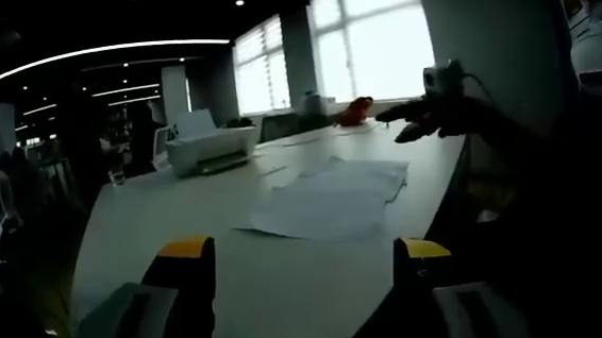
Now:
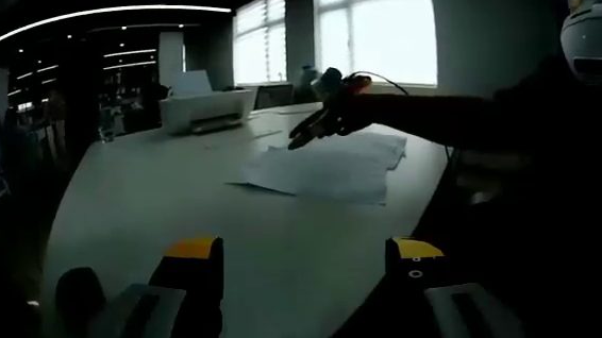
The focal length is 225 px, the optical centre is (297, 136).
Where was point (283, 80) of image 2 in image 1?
[287, 107]
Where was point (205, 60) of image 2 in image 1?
[209, 92]
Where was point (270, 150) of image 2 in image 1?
[275, 191]
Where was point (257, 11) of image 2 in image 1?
[255, 39]
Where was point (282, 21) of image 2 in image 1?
[280, 48]
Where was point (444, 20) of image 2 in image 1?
[438, 29]
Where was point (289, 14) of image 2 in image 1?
[287, 40]
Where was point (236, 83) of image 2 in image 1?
[241, 113]
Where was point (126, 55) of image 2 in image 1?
[130, 91]
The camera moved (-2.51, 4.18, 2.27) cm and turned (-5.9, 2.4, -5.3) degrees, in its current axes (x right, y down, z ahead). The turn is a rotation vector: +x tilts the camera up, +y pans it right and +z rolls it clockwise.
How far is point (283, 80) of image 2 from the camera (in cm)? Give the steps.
Same point in image 1: (287, 107)
Lens distortion: small
Without the rotation = (287, 107) rotated by (5.9, -2.4, 5.3) degrees = (281, 82)
Shift in x = 281 - 283 = -2 px, too small to triangulate
Depth ≈ 370.7 cm
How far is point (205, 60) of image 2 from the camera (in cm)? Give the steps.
Same point in image 1: (209, 92)
Lens distortion: too large to triangulate
Depth ≈ 556.4 cm
